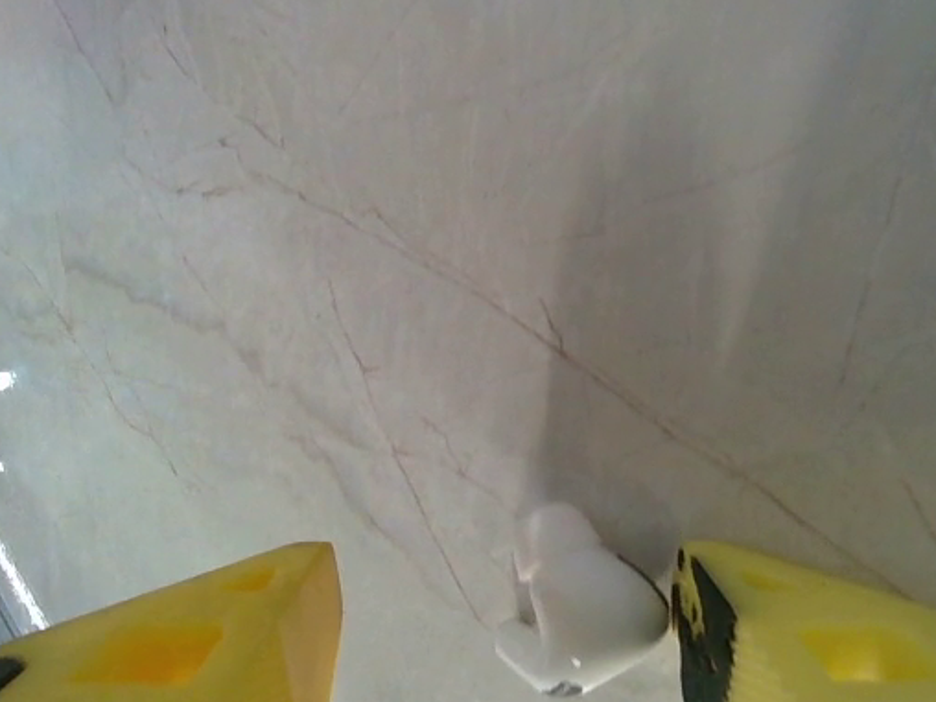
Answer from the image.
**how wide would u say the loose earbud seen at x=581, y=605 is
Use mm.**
approximately 22 mm

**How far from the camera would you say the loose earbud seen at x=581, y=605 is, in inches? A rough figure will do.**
approximately 4 in

